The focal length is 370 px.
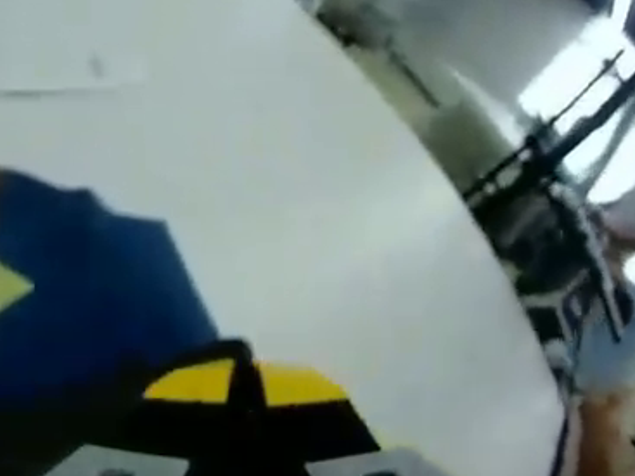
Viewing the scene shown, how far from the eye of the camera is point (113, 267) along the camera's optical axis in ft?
0.53

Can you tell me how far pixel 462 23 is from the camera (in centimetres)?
380.6

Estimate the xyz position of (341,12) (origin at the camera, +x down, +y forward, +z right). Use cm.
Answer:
(-192.9, 278.3, 29.6)

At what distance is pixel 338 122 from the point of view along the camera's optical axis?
42.1 centimetres

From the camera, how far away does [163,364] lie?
14.8cm

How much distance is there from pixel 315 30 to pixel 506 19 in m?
4.33

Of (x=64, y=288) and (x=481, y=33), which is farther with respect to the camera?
(x=481, y=33)

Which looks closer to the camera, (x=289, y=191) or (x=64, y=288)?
(x=64, y=288)

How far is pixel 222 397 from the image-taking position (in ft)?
0.27

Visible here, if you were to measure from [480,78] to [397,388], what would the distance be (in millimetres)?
4619

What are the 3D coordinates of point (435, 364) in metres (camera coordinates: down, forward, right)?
(0.108, 0.294, 0.105)

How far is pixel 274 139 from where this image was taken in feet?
1.04

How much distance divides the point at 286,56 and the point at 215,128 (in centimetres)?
23.6

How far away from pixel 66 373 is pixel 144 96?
0.687ft

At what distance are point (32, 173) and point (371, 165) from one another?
33.7cm

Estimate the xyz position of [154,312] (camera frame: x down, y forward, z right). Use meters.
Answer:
(0.038, 0.166, -0.078)

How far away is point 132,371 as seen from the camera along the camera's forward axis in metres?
0.14

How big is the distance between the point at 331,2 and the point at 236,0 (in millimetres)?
2841

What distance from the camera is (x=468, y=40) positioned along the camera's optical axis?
3.84m

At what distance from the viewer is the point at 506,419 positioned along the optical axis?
32.9 cm

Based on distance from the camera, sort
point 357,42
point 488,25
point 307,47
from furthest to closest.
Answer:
1. point 488,25
2. point 357,42
3. point 307,47

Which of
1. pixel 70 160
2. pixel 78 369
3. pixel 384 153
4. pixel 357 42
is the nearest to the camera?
pixel 78 369

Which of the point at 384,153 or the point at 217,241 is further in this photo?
the point at 384,153
